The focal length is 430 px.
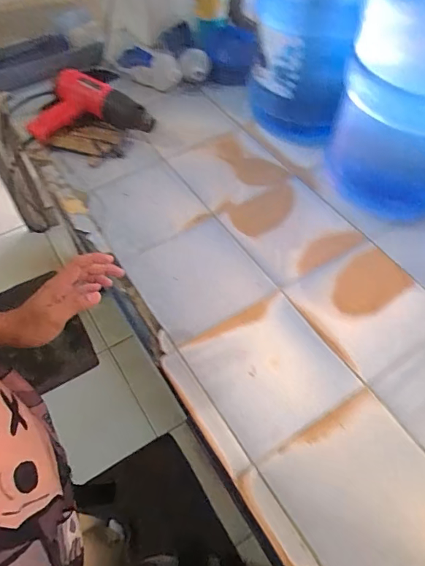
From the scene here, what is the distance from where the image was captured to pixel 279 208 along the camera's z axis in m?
0.803

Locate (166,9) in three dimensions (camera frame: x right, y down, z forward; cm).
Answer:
(-12.0, -71.2, 110.8)

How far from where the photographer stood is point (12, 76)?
1.034 meters

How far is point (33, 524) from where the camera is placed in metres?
0.383

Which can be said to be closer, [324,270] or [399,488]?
[399,488]

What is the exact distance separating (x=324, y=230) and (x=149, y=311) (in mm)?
341

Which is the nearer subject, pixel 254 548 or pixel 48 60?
pixel 48 60

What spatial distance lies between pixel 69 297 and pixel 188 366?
0.679 ft

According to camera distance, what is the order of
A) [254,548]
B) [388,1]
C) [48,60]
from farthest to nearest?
[254,548] > [48,60] > [388,1]

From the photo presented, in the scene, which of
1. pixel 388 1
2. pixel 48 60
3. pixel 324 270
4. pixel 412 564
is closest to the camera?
pixel 412 564

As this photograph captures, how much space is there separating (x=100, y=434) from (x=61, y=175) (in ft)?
3.209

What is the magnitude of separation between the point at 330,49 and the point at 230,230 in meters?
0.362

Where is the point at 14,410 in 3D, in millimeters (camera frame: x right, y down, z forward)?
(-195, 125, 420)

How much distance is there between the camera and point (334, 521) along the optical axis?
1.724 feet

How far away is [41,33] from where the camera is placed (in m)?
1.117

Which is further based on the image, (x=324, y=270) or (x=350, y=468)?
(x=324, y=270)

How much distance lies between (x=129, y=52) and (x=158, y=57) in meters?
0.099

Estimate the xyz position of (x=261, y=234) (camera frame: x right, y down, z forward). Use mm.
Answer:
(88, -88, 775)

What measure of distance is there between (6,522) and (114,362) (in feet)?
4.118

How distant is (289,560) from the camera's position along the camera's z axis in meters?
0.497

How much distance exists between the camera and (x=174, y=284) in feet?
2.397

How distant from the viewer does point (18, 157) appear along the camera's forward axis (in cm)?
117.2

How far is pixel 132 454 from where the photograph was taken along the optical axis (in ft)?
4.698
